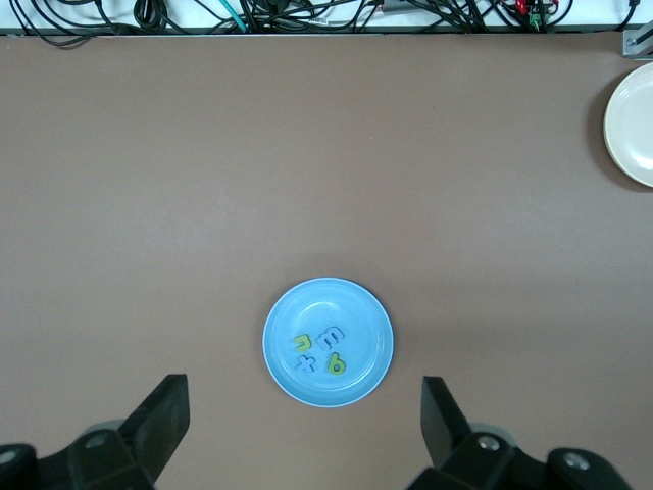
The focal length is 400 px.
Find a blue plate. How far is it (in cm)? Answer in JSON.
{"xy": [359, 381], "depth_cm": 61.6}
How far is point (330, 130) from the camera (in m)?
0.633
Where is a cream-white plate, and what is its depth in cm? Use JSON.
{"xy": [635, 124], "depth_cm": 62.3}
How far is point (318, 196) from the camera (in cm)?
63.2
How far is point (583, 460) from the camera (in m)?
0.094
